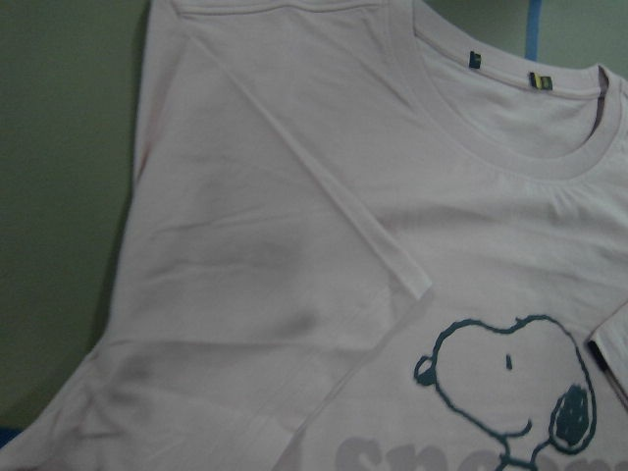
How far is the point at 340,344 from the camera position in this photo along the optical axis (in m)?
0.231

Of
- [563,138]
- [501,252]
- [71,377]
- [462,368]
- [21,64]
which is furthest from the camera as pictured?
[563,138]

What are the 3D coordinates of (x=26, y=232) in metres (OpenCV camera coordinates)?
(-0.126, -0.003, 0.199)

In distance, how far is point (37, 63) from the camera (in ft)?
0.707

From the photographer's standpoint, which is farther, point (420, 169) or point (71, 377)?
point (420, 169)

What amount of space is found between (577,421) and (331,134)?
22.0cm

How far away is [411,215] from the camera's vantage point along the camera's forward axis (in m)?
0.261

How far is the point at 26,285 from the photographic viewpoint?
0.195 metres

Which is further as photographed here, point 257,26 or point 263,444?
point 257,26

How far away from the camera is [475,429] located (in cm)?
24.5

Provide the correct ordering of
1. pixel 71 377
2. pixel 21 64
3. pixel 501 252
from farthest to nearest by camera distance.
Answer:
pixel 501 252 > pixel 21 64 > pixel 71 377

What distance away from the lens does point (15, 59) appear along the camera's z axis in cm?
21.3

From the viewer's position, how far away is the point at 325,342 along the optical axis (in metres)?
0.229

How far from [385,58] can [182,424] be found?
0.230 m

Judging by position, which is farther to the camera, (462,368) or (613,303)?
(613,303)

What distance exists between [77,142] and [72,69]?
0.038m

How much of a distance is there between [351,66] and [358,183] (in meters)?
0.072

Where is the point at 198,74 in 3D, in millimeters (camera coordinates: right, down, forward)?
(-61, -86, 239)

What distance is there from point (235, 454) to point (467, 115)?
235 mm

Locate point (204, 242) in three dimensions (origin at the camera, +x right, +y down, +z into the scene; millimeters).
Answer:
(-53, 2, 222)

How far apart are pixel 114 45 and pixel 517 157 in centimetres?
24.5

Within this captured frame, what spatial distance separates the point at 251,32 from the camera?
254mm

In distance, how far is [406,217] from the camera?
0.259 metres
